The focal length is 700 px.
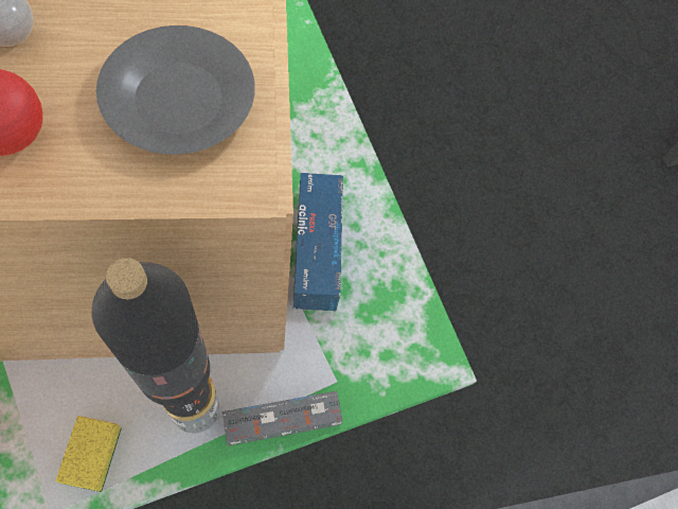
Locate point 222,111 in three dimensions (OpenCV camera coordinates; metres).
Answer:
(-0.116, -0.142, 0.699)

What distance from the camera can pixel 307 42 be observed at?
1353 millimetres

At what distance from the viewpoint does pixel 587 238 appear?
6.901 ft

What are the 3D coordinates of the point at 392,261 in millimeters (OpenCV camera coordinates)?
(90, 12, 1187)

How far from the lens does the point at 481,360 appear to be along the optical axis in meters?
1.92

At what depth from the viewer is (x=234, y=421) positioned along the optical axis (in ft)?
3.35

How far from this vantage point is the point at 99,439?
3.286ft

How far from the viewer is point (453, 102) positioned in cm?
225.6

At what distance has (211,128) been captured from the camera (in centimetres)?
68.8

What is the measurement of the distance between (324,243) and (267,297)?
0.841ft

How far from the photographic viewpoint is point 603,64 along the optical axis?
2.37 meters

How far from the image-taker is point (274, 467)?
1.76 meters

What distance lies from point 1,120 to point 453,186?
1.66m

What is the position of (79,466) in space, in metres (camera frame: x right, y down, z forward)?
(-0.365, 0.298, 0.985)

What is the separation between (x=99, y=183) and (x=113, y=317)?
14.3 cm
